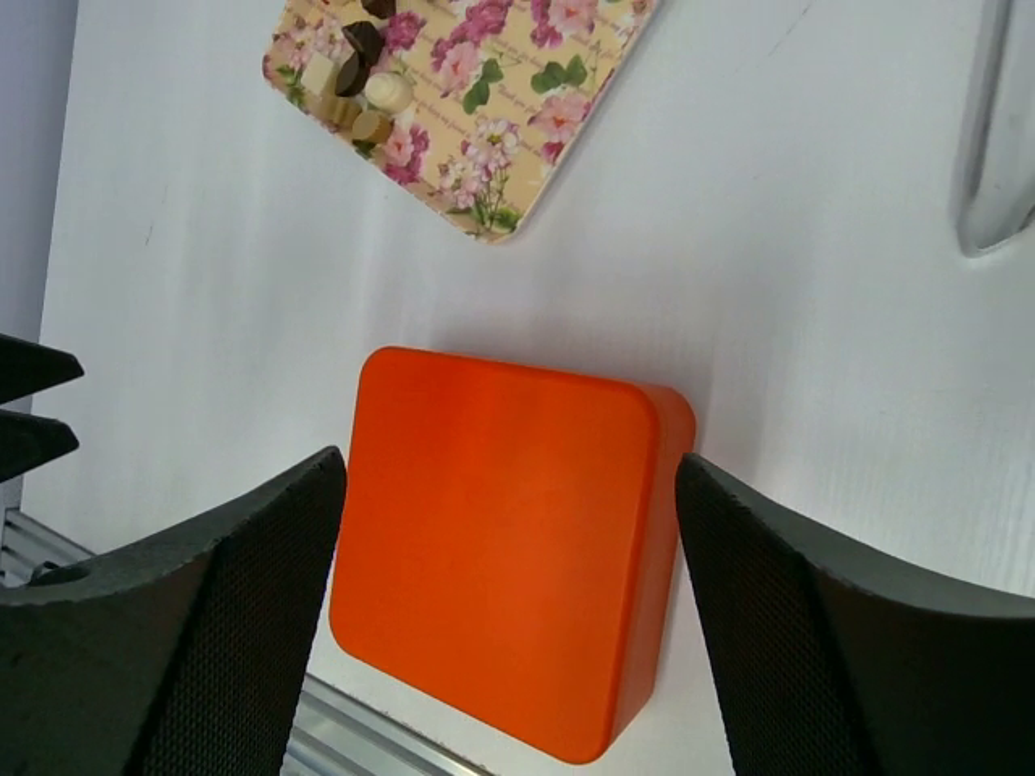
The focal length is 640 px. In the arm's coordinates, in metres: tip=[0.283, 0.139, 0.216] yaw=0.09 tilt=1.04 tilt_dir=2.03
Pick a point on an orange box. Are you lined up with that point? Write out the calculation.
Orange box: at (508, 537)
Where the gripper would land if lowered straight down: (726, 444)
Gap right in the picture ≈ -0.091 m
Gap up in the picture ≈ -0.046 m
Picture right, in the arm's axes = (cos(yaw), sin(yaw)) = (cos(0.09), sin(0.09)) = (0.996, 0.090)
Picture up, in the arm's axes = (-sin(yaw), cos(yaw)) = (-0.090, 0.996)
Move = gap right × picture right + gap up × picture up = -0.091 × (0.996, 0.090) + (-0.046) × (-0.090, 0.996) = (-0.086, -0.054) m
Goal = tip + move = (0.283, 0.139) + (-0.086, -0.054) = (0.197, 0.085) m
Distance to move = √((-0.086)² + (-0.054)²) = 0.102 m
Lined up (within 0.02 m)? 0.102 ≥ 0.02, so no
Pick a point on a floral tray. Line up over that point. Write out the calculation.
Floral tray: at (508, 76)
Where the gripper would land if lowered straight down: (726, 444)
Gap right in the picture ≈ -0.128 m
Gap up in the picture ≈ 0.228 m
Picture right, in the arm's axes = (cos(yaw), sin(yaw)) = (cos(0.09), sin(0.09)) = (0.996, 0.090)
Picture up, in the arm's axes = (-sin(yaw), cos(yaw)) = (-0.090, 0.996)
Move = gap right × picture right + gap up × picture up = -0.128 × (0.996, 0.090) + 0.228 × (-0.090, 0.996) = (-0.148, 0.216) m
Goal = tip + move = (0.283, 0.139) + (-0.148, 0.216) = (0.135, 0.355) m
Distance to move = √((-0.148)² + 0.216²) = 0.262 m
Lined up before the move (within 0.02 m)? 0.262 ≥ 0.02, so no
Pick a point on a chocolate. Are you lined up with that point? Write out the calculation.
Chocolate: at (364, 39)
Where the gripper would land if lowered straight down: (726, 444)
Gap right in the picture ≈ -0.234 m
Gap up in the picture ≈ 0.275 m
Picture right, in the arm's axes = (cos(yaw), sin(yaw)) = (cos(0.09), sin(0.09)) = (0.996, 0.090)
Picture up, in the arm's axes = (-sin(yaw), cos(yaw)) = (-0.090, 0.996)
Move = gap right × picture right + gap up × picture up = -0.234 × (0.996, 0.090) + 0.275 × (-0.090, 0.996) = (-0.258, 0.253) m
Goal = tip + move = (0.283, 0.139) + (-0.258, 0.253) = (0.025, 0.392) m
Distance to move = √((-0.258)² + 0.253²) = 0.361 m
Lined up (within 0.02 m)? 0.361 ≥ 0.02, so no
